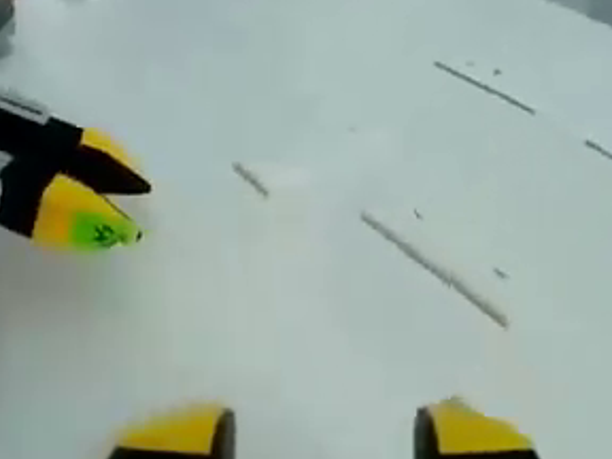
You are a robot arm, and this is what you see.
Report the point-to-point distance between the point at (347,313) and the point at (409,183).
(1) 11 cm (2) 8 cm
(1) 11 cm
the point at (358,130) vs the point at (347,313), which is further away
(1) the point at (358,130) (2) the point at (347,313)
(1) the point at (358,130)
Tell me the distance from the camera to the point at (519,126).
(1) 7 cm (2) 12 cm (3) 35 cm (4) 20 cm
(3) 35 cm
how far away is the point at (436,198) from the camera in this shot
(1) 56 cm (2) 27 cm
(2) 27 cm
